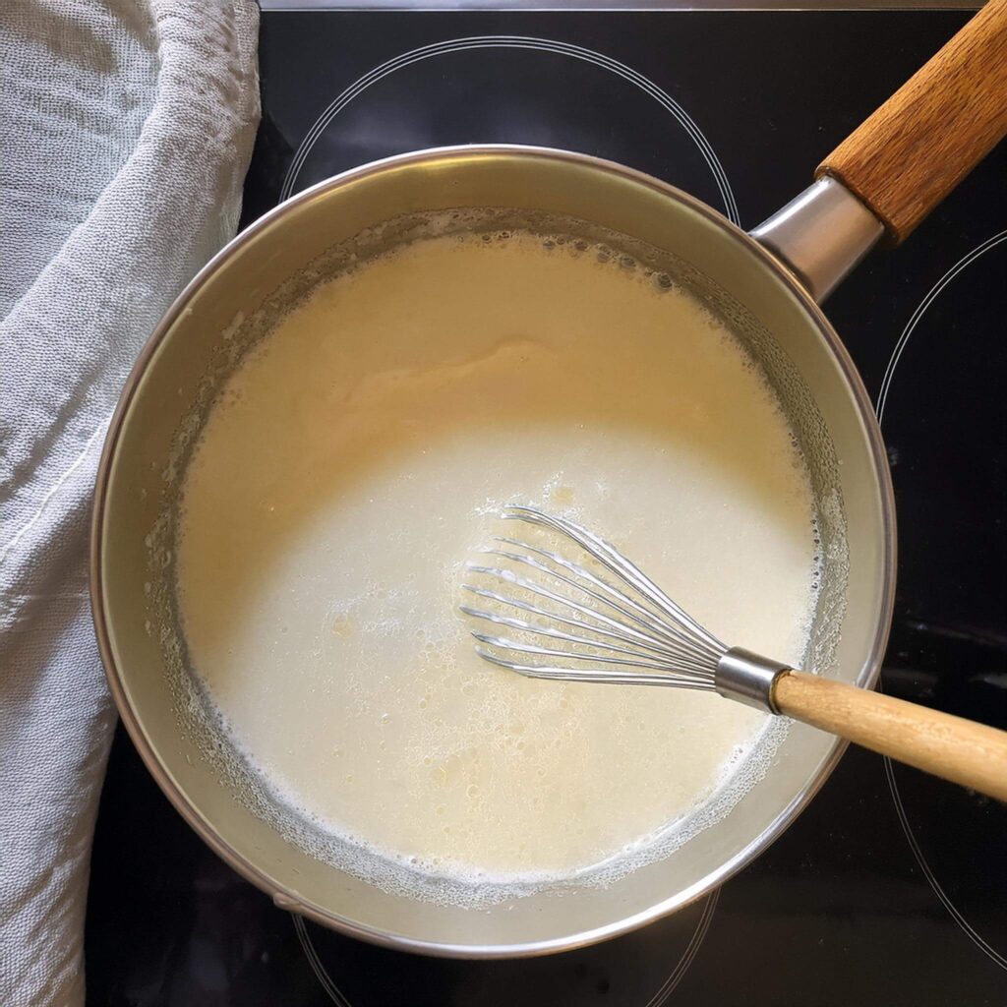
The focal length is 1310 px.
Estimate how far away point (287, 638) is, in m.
0.367
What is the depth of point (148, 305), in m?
0.343
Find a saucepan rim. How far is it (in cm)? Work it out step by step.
Pixel: (180, 797)
Opposite edges: (235, 869), (748, 235)
Size in the image = √((748 − 235)² + (869 − 235)²) = 816 px
Physical size ≈ 20.0 cm
Distance from the camera = focal length × physical size / size in the image = 1310 × 20.0 / 816 = 32.1 cm
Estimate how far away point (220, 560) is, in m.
0.370
